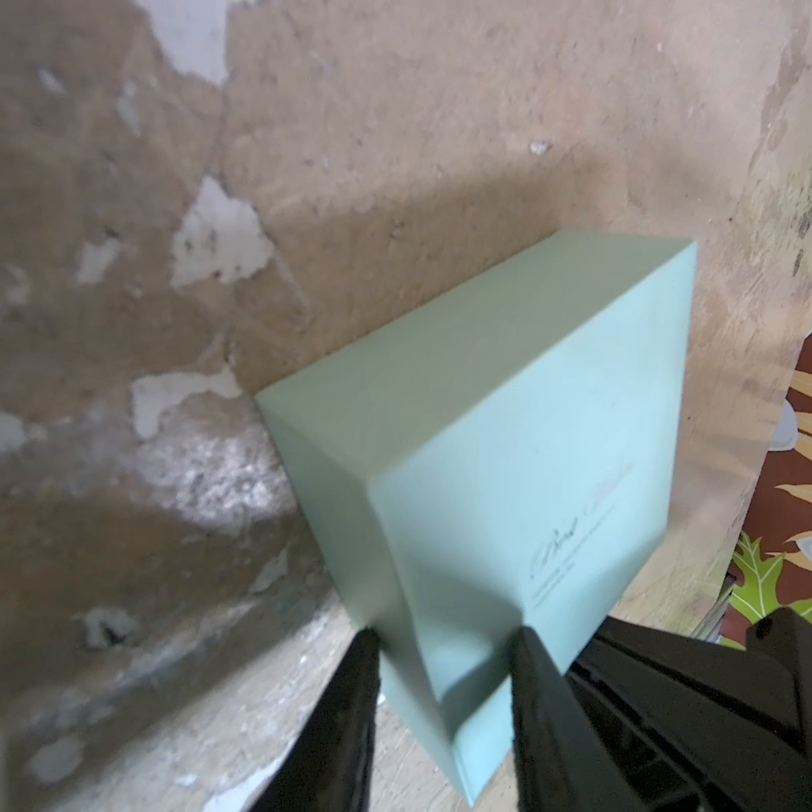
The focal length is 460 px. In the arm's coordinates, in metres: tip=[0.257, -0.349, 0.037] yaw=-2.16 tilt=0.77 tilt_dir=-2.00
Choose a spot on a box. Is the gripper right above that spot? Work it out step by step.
Box: pixel (507, 422)
Going straight down, the gripper lands at: (448, 656)
Error right in the picture ~ 0.003 m
Error up in the picture ~ 0.053 m
Picture right, in the arm's axes = (cos(yaw), sin(yaw)) = (cos(-2.16), sin(-2.16)) = (-0.556, -0.831)
Picture up, in the arm's axes = (-sin(yaw), cos(yaw)) = (0.831, -0.556)
Move = error right * picture right + error up * picture up = 0.003 * (-0.556, -0.831) + 0.053 * (0.831, -0.556) = (0.042, -0.032) m
New position = tip + move = (0.257, -0.349) + (0.042, -0.032) = (0.299, -0.381) m
Distance to move = sqrt(0.042**2 + (-0.032)**2) = 0.053 m
Lined up (within 0.02 m)? 0.053 >= 0.02, so no
